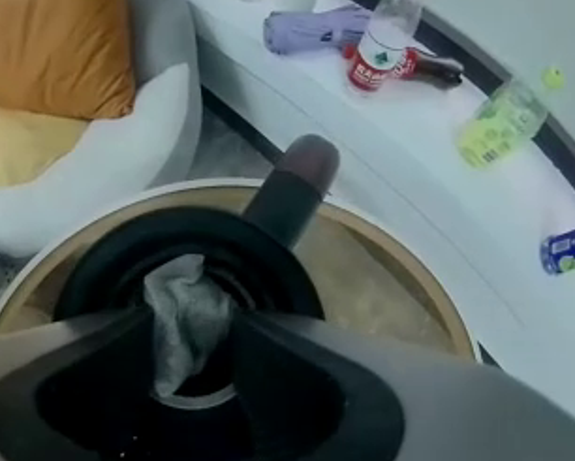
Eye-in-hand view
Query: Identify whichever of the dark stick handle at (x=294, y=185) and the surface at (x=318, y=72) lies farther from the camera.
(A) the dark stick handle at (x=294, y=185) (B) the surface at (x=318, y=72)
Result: B
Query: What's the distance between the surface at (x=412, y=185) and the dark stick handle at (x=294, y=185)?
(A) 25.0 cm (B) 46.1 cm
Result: B
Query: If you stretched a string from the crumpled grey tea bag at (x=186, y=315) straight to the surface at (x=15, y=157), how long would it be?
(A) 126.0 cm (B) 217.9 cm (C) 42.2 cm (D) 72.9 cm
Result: D
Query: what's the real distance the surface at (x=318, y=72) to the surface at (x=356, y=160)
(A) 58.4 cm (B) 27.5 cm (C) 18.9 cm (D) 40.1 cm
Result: C
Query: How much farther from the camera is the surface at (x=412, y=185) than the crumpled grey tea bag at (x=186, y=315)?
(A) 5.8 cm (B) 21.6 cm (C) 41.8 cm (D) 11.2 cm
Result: C
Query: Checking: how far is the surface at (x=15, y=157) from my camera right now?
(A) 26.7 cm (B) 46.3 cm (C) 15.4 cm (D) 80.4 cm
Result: B
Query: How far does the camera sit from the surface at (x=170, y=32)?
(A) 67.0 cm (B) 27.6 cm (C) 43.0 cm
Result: C
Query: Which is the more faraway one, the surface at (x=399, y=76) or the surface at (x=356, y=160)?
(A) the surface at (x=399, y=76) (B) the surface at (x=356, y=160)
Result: B
